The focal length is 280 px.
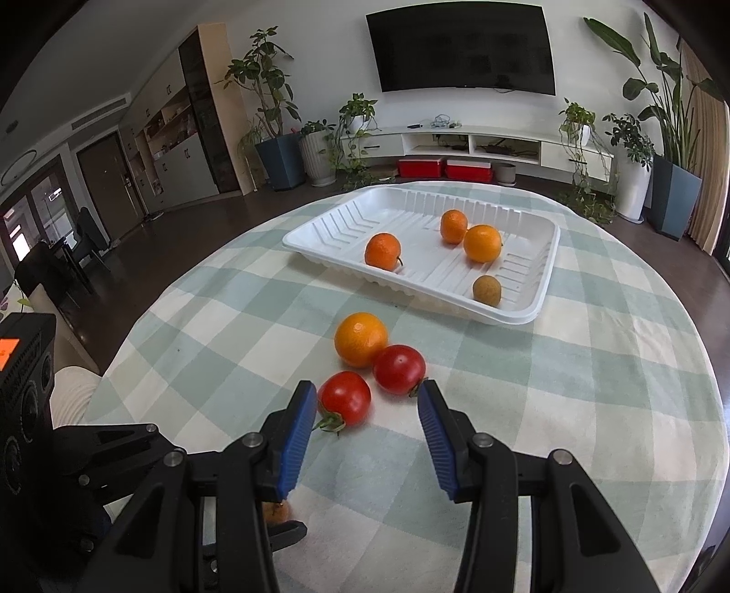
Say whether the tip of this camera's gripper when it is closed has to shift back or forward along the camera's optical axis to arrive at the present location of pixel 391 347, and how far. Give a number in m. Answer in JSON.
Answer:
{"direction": "forward", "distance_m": 0.046}

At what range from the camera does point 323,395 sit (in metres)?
0.15

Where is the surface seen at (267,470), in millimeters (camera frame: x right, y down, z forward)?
(-29, 45, 69)

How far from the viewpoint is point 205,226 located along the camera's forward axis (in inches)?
88.89

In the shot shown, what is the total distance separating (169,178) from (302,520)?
15.652 ft

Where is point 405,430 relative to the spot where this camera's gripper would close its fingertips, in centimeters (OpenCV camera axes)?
(2.3, 3.1, 2.7)

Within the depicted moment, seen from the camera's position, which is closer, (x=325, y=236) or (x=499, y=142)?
(x=325, y=236)

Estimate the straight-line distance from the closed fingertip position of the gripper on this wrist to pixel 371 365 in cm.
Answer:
6.0

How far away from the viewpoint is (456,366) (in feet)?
0.59

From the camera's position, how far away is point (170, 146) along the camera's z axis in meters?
2.78

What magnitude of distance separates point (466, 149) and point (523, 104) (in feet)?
2.03

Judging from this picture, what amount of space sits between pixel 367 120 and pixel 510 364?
7.451 feet

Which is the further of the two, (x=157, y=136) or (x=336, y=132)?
(x=157, y=136)

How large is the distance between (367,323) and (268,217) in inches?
82.13

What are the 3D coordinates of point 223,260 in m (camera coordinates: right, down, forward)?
(-0.208, -0.082, 0.365)

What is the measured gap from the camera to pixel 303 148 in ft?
6.67

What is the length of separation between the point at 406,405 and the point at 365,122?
2.28 metres

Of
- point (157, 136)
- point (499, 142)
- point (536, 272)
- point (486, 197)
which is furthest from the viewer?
point (157, 136)

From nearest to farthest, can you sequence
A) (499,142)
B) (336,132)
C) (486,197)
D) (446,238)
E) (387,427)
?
(387,427), (446,238), (486,197), (499,142), (336,132)

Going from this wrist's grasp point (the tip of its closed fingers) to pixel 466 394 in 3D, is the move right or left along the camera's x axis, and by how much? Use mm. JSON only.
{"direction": "right", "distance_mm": 62}

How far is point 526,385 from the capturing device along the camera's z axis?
0.16 metres

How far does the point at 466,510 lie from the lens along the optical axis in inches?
4.48

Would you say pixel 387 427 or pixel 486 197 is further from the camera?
pixel 486 197

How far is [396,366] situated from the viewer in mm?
165

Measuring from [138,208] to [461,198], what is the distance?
5.71 m

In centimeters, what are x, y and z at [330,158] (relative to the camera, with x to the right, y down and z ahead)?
(-29.5, -131.8, 205.1)

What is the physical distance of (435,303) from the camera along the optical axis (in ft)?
0.75
